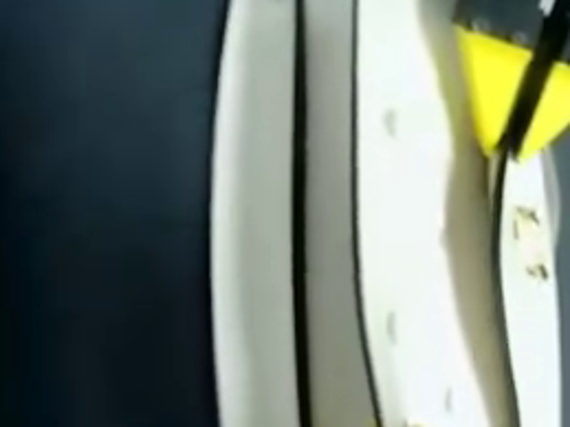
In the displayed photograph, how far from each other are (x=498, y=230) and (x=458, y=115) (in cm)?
4.0

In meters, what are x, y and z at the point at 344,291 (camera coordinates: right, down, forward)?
(0.016, 0.022, 0.128)

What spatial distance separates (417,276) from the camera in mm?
116

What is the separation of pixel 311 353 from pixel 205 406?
3.5 centimetres

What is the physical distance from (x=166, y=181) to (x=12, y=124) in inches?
1.85

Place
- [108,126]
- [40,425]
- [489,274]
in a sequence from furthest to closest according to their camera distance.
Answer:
[489,274]
[108,126]
[40,425]

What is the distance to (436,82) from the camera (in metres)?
0.138

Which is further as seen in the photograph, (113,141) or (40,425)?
(113,141)

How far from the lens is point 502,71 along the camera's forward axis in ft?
0.416

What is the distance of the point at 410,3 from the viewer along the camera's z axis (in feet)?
0.439

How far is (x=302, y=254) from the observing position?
0.471 feet

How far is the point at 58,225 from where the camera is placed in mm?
108

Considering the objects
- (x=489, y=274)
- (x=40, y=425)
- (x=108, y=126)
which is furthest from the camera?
(x=489, y=274)

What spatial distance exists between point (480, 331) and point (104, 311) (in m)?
0.110

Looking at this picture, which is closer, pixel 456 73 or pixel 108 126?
pixel 108 126

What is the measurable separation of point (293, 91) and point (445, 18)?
0.060 meters

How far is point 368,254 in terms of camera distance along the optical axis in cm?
10.3

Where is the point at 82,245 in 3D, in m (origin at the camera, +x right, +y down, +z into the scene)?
(-0.052, 0.007, 0.111)

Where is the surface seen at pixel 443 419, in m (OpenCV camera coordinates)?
(0.042, 0.056, 0.114)

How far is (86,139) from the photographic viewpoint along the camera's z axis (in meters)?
0.116

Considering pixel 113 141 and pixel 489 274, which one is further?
pixel 489 274

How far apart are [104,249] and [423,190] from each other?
86 millimetres

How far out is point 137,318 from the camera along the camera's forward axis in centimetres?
11.6
